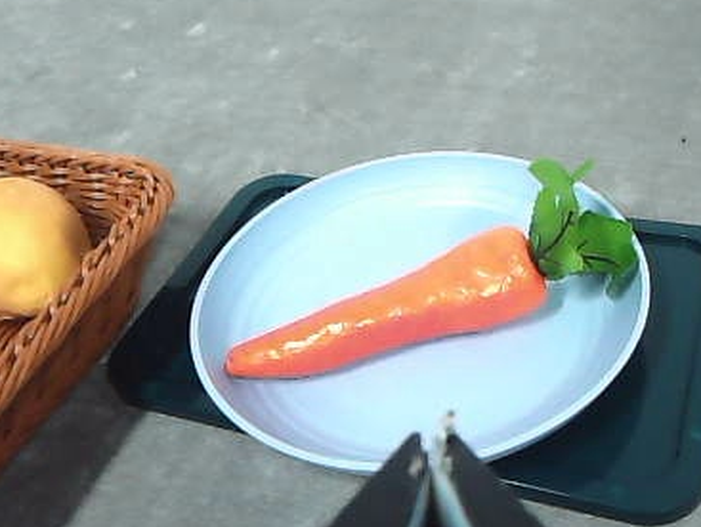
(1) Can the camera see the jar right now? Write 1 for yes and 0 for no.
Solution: 0
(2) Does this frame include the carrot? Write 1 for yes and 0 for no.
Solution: 1
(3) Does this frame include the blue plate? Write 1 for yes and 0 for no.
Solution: 1
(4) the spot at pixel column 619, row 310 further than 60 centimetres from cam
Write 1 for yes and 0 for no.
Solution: 0
